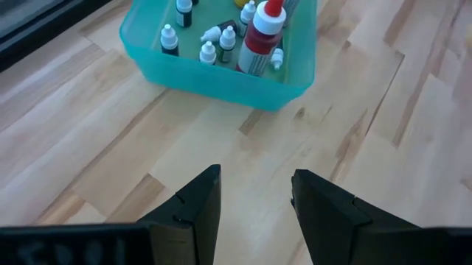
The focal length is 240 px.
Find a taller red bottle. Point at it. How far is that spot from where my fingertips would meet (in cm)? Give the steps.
Where the fingertips would meet: pixel (260, 176), depth ≈ 11.0 cm
Taller red bottle: pixel (266, 25), depth ≈ 21.0 cm
Forward = object depth - fingertip depth = 21.0 - 11.0 = 10.0 cm
Right of the fingertips ≈ 1.5 cm
Down from the fingertips ≈ -11.6 cm
Total distance = sqrt(forward^2 + right^2 + down^2) = sqrt(10.0^2 + 1.5^2 + (-11.6)^2) = 15.4 cm
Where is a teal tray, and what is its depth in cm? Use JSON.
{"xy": [264, 92], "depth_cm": 24.0}
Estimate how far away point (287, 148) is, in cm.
27.4
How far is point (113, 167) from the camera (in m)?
0.23
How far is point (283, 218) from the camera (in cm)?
24.6
